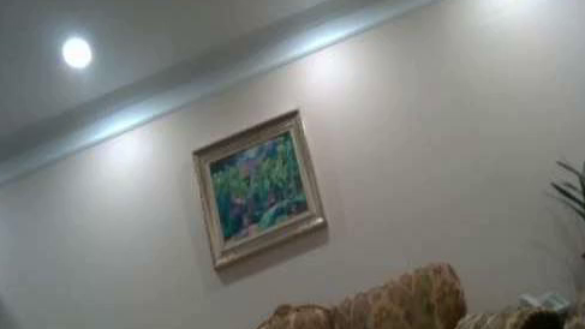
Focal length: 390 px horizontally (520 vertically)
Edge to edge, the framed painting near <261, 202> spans 80.9 cm.
